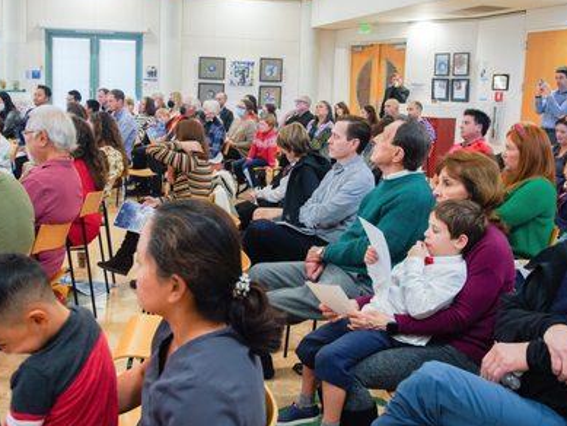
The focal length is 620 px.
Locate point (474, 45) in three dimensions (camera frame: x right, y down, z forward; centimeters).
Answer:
(320, -281, 1045)

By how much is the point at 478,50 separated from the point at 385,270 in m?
8.78

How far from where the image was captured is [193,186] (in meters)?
4.51

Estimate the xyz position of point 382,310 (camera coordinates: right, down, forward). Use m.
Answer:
(0.39, 0.38, 2.49)

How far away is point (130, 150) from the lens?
27.6 ft

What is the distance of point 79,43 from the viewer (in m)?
12.8

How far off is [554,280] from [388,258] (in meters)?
0.70

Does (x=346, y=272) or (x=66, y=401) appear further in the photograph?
(x=346, y=272)

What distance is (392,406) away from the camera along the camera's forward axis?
1930 mm

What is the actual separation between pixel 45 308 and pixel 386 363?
1335 millimetres

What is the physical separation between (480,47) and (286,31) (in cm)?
503

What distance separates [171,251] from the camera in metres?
1.33

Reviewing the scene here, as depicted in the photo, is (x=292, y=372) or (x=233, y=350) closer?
(x=233, y=350)

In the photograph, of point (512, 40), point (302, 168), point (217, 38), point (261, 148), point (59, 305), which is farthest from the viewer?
point (217, 38)

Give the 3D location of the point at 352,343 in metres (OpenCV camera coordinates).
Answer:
(0.26, 0.50, 2.42)

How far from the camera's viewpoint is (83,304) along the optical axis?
439cm

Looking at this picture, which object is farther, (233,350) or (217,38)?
(217,38)

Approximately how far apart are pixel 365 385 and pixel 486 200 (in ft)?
2.97

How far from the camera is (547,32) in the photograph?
8.90 meters

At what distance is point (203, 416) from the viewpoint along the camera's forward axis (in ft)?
3.85

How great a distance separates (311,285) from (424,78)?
9.66 m

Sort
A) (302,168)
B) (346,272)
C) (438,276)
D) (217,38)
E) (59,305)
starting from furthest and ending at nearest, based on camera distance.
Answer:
(217,38), (302,168), (346,272), (438,276), (59,305)

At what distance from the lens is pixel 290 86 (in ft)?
46.7
